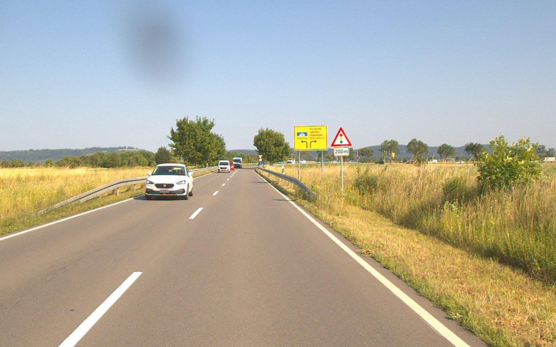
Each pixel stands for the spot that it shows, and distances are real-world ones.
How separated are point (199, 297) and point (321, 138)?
1474 inches

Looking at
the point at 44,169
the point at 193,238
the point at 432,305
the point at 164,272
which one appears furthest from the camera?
the point at 44,169

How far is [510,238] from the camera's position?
1001cm

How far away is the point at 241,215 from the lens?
17.2 m

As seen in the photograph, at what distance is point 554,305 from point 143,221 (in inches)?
431

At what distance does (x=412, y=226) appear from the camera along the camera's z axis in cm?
1509

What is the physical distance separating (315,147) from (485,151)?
1182 inches

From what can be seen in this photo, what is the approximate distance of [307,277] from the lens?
8.06 meters

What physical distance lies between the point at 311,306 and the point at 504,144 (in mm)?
9105

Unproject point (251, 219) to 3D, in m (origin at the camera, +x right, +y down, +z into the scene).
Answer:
(-0.72, 1.20, 15.96)

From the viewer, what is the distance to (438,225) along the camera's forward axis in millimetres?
13651

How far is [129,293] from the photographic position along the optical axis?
6973 mm

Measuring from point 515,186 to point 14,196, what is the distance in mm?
16194

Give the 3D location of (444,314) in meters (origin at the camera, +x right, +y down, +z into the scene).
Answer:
(1.70, 1.38, 6.08)

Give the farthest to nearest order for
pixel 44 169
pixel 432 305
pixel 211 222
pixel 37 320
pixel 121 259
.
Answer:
pixel 44 169
pixel 211 222
pixel 121 259
pixel 432 305
pixel 37 320

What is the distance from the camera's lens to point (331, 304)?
6554 mm

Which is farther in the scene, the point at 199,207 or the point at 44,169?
the point at 44,169

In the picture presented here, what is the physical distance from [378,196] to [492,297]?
51.3ft

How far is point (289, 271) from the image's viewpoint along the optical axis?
8.45 metres

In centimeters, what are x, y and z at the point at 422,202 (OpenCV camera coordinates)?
(395, 75, 1616)

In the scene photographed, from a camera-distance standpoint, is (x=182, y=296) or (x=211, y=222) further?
(x=211, y=222)

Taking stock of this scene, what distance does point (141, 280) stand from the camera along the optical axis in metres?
7.67

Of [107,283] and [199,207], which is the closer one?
[107,283]
